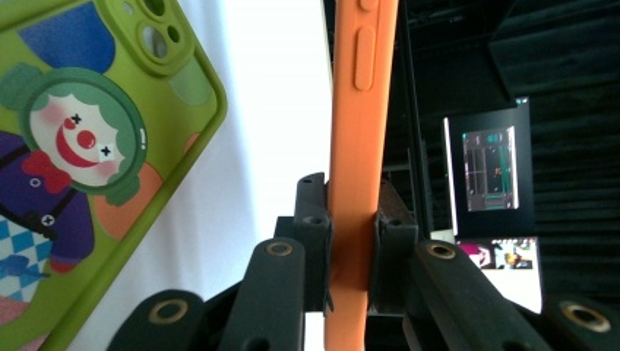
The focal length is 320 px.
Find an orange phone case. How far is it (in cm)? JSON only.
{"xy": [357, 146], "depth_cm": 7.7}
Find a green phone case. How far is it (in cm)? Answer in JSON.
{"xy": [79, 168], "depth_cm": 9.8}
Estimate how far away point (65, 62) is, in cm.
9.7
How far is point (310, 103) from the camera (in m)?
0.343
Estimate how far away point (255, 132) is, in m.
0.224
